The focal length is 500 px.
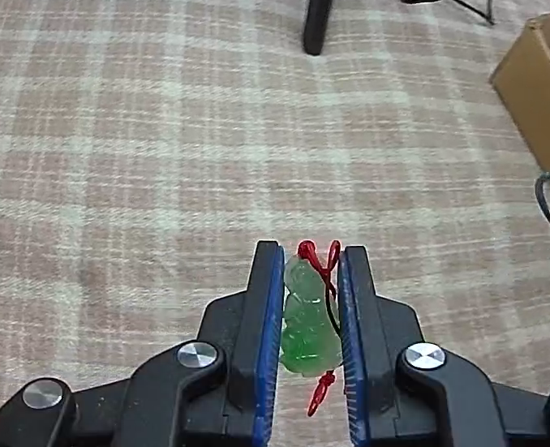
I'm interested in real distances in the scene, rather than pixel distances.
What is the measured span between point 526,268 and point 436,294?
0.217 feet

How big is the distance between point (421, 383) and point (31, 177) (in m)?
0.226

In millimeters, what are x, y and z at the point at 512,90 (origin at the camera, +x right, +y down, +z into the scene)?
(167, -89, 313)

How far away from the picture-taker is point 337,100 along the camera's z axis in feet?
0.977

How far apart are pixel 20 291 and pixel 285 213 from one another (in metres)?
0.140

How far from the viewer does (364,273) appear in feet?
0.357

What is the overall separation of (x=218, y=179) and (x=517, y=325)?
187 mm

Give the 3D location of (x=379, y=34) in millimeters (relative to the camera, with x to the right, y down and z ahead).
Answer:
(74, -133, 331)

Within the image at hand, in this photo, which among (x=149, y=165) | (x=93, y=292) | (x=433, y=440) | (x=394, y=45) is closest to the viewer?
(x=433, y=440)

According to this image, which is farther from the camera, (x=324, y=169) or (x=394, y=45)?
(x=394, y=45)

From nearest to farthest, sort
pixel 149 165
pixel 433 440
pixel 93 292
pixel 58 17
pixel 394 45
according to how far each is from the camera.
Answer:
pixel 433 440 < pixel 93 292 < pixel 149 165 < pixel 58 17 < pixel 394 45

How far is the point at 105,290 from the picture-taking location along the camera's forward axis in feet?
0.746

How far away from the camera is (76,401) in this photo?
0.257ft

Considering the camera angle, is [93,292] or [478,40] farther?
[478,40]

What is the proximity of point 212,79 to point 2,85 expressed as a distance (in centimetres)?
12.9

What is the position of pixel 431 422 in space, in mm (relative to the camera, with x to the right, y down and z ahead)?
(24, 33, 74)

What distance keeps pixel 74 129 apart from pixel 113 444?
0.223 metres

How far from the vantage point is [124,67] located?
0.276m

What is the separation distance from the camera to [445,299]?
25.8cm

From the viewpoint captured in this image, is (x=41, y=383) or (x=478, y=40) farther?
(x=478, y=40)

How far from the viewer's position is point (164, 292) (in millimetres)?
234

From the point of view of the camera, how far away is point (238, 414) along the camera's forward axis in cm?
7.8

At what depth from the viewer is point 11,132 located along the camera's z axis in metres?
0.246
